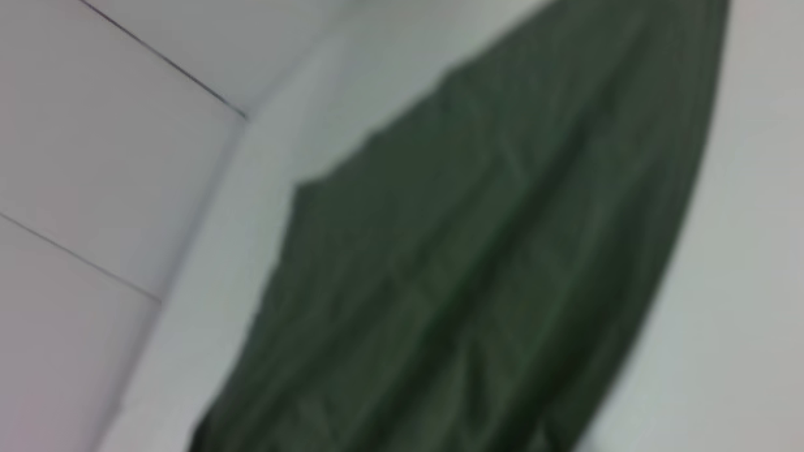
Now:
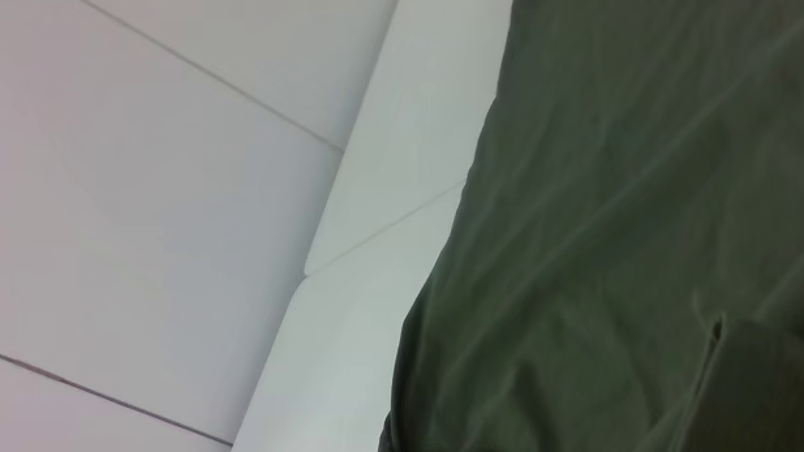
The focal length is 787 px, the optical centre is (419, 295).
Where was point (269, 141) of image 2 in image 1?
[95, 294]
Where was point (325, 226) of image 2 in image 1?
[142, 365]
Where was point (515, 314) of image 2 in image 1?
[270, 411]
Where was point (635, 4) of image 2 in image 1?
[361, 203]
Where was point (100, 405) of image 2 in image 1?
out of view
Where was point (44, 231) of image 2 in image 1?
out of view
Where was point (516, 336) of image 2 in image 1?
[269, 426]
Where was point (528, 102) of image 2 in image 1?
[295, 265]
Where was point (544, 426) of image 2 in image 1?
out of view
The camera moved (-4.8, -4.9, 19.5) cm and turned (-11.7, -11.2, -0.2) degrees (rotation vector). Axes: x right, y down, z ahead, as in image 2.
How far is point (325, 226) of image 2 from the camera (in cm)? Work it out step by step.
Match in image 1: (142, 365)
Lens distortion: small
With the camera's turn undone = (142, 365) rotated by (11.7, 11.2, 0.2) degrees = (306, 203)
Shift in y = 203 - 226 = -23 px
Pixels from centre = 203 - 295 = -92 px
Depth = (focal length * move down - pixels from centre * move ahead) / shift = (787 * (-4.9) - (-92) * 19.5) / (-23) = (-3856.3 - (-1794)) / (-23) = -2062.3 / (-23) = 89.7 cm
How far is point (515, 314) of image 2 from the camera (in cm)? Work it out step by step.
Match in image 1: (270, 411)
Lens distortion: small
With the camera's turn undone = (270, 411) rotated by (11.7, 11.2, 0.2) degrees = (427, 248)
Shift in x = 427 - 515 = -88 px
Pixels from centre = 427 - 419 = 8 px
Depth = (focal length * move right - pixels from centre * move ahead) / shift = (787 * (-4.8) - 8 * 19.5) / (-88) = (-3777.6 - 156) / (-88) = -3933.6 / (-88) = 44.7 cm
